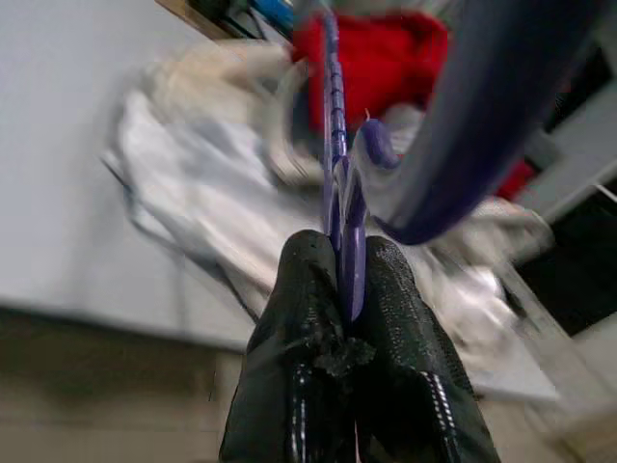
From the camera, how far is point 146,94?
33.2 cm

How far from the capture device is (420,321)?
0.206 feet

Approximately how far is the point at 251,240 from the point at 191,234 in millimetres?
38

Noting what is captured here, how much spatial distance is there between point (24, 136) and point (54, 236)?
2.90 inches

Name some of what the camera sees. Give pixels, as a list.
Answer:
- purple hanger (333,146)

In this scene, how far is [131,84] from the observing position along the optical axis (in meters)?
0.329

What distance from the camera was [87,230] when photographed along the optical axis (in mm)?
205

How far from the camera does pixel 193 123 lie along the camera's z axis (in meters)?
0.341

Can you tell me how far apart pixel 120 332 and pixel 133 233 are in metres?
0.059

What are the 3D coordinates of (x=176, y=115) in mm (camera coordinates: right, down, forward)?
(-112, -99, 337)

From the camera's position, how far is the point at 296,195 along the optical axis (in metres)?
0.283

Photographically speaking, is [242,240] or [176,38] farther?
[176,38]

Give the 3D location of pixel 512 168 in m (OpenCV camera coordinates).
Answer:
(0.029, -0.009, 0.054)

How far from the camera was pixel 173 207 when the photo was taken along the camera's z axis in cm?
25.5

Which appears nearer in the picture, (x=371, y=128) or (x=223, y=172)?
(x=371, y=128)

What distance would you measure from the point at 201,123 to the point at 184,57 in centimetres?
13.0

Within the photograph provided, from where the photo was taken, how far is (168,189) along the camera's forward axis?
0.265 m

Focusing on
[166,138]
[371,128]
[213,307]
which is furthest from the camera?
[166,138]
